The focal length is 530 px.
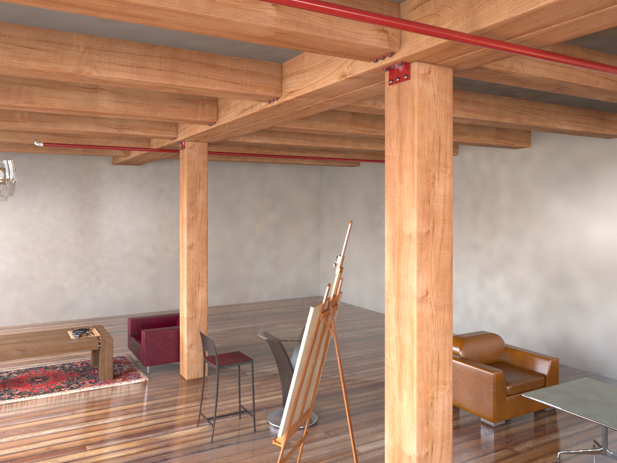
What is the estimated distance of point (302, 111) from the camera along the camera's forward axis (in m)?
4.70

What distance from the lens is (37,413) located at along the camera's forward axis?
18.9 ft

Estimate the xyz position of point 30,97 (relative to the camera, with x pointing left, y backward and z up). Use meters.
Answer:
(2.44, -4.69, 0.96)

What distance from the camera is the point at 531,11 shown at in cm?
229

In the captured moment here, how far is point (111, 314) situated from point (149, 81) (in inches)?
326

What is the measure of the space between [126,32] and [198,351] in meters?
4.60

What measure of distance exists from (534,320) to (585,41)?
532 cm

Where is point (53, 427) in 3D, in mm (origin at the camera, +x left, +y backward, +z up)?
(2582, -5413, -2239)

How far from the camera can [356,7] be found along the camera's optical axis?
9.36 feet

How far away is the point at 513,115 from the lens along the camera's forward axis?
5.65 metres

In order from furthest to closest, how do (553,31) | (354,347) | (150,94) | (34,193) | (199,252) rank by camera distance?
(34,193) → (354,347) → (199,252) → (150,94) → (553,31)

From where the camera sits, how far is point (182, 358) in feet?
23.1

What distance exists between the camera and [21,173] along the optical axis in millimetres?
10076

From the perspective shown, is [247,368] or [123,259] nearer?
[247,368]

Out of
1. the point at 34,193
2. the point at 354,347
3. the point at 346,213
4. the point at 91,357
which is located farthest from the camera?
the point at 346,213

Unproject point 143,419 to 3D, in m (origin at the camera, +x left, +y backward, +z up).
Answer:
(1.73, -5.61, -2.24)

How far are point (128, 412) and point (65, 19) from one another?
427 cm

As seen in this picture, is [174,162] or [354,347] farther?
[174,162]

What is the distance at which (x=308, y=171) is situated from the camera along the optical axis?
13182 mm

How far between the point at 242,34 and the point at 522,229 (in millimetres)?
6639

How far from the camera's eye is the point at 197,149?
696cm

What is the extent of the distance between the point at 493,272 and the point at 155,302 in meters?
6.87
